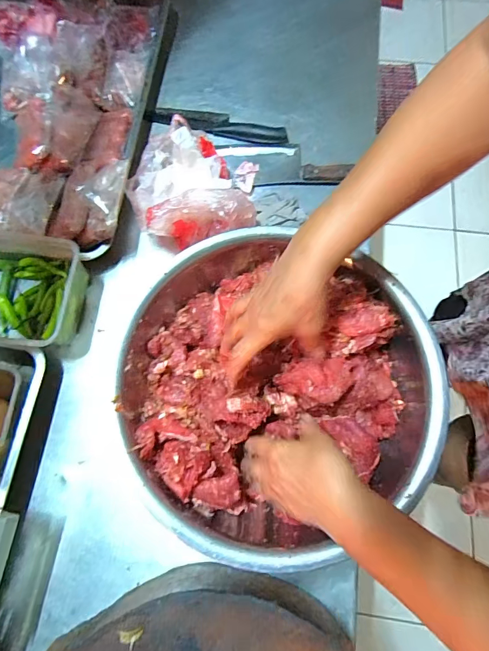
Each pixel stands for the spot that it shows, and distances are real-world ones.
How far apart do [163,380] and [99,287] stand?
21.0 centimetres

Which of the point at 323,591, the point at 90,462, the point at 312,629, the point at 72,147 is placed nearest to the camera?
the point at 312,629

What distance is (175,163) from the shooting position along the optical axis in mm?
567

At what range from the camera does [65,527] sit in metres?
0.500

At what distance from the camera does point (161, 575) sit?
1.580 feet

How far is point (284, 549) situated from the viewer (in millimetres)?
394

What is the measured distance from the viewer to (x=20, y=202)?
0.541 metres

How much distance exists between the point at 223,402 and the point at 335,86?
638mm

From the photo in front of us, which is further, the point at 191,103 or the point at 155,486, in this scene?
the point at 191,103

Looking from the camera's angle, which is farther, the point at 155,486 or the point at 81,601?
the point at 81,601

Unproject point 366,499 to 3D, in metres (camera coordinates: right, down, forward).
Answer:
(0.099, 0.142, 0.320)

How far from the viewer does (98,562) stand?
1.601 feet

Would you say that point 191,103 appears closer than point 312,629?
No

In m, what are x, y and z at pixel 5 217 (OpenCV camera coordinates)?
(-0.378, -0.172, 0.567)

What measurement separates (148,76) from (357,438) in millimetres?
681

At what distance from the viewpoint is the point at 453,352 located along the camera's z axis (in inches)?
21.54

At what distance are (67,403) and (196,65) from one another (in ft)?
2.129

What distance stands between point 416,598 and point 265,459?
0.180 meters

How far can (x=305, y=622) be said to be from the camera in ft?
1.270

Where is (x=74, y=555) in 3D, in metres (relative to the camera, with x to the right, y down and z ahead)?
(-0.222, 0.296, 0.491)

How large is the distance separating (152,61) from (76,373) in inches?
21.85

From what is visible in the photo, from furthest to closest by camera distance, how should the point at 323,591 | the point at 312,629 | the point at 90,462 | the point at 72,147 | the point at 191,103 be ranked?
the point at 191,103
the point at 72,147
the point at 90,462
the point at 323,591
the point at 312,629

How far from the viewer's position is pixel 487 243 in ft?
4.298
